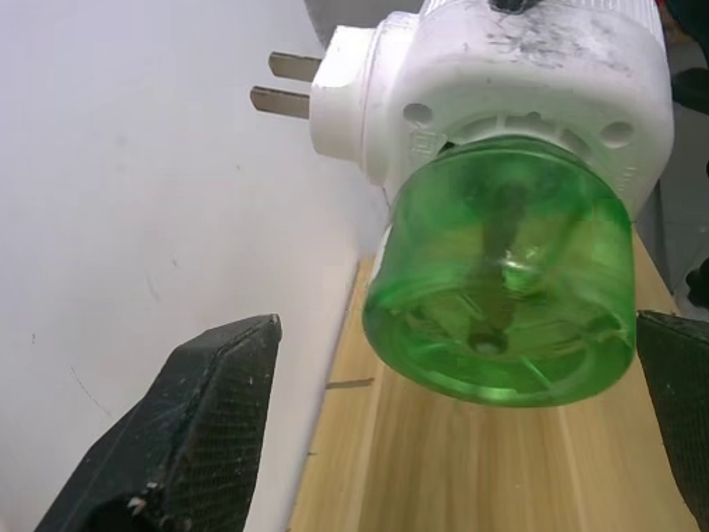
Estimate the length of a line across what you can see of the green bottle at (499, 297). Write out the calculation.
Actual span: about 5.0 cm
Opposite edges: (499, 137), (499, 405)
Apparent span = 405 - 137 = 268 px
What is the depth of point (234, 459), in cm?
7.6
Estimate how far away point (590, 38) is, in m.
0.092
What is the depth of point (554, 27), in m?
0.090
